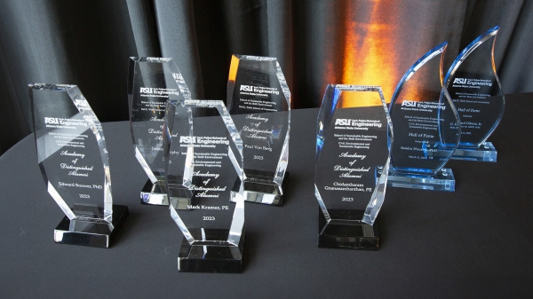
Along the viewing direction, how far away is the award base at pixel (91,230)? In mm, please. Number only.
781
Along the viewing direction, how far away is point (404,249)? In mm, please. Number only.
763
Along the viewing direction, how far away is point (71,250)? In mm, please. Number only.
770
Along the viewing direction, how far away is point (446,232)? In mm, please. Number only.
788
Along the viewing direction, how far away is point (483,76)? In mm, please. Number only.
894
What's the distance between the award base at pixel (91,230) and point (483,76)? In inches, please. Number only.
22.6
